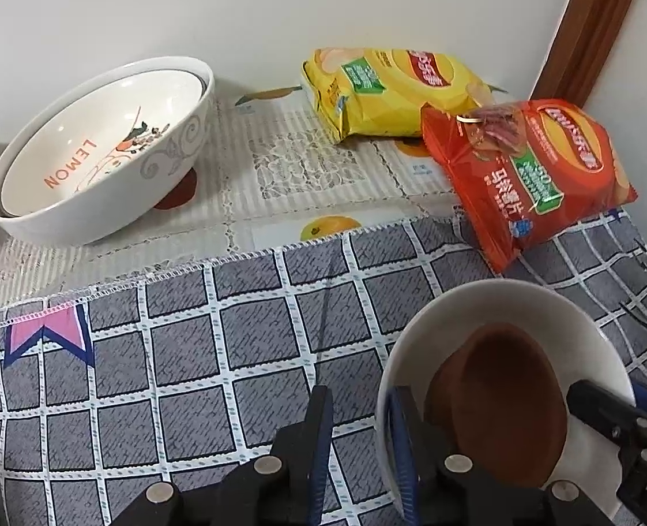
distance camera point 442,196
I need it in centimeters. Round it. 25 centimeters
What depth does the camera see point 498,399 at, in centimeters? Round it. 13 centimeters
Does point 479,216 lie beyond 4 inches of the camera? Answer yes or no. Yes
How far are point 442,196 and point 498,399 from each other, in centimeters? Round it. 16 centimeters
